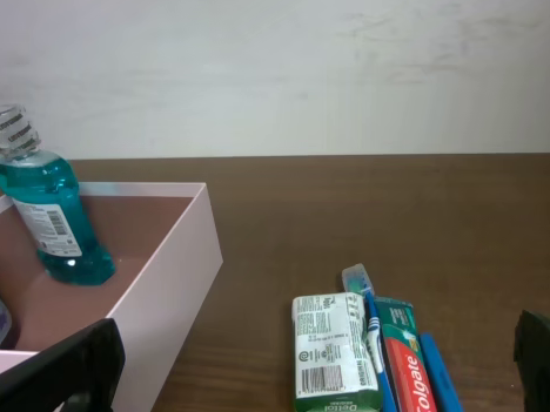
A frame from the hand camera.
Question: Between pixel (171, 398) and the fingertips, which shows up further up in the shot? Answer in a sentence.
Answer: In the shot, the fingertips appear further up.

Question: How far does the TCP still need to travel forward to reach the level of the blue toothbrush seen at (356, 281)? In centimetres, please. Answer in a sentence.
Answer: The approach-axis offset between the TCP and the blue toothbrush seen at (356, 281) is 21.1cm.

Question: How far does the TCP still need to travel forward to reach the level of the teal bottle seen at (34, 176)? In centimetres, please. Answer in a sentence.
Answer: The approach-axis offset between the TCP and the teal bottle seen at (34, 176) is 21.9cm.

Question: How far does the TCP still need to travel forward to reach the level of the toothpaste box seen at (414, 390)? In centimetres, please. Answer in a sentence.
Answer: The approach-axis offset between the TCP and the toothpaste box seen at (414, 390) is 9.9cm.

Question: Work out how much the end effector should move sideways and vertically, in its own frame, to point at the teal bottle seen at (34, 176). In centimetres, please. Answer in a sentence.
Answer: The in-plane displacement from the gripper axis to the teal bottle seen at (34, 176) amounts to 22.4cm left and 4.1cm down.

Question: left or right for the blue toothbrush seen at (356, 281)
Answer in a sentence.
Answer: Compared with the jaws, the blue toothbrush seen at (356, 281) is off to the right.

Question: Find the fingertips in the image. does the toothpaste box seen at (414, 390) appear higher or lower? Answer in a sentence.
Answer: In the image, the toothpaste box seen at (414, 390) appears lower than the fingertips.

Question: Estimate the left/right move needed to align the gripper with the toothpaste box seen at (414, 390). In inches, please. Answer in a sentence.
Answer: Taken left-right from the claw, the toothpaste box seen at (414, 390) is located 2.7in right.

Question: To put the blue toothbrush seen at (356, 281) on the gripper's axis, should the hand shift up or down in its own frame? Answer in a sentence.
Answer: For pointing at the blue toothbrush seen at (356, 281), the required vertical shift in the gripper's frame is down.

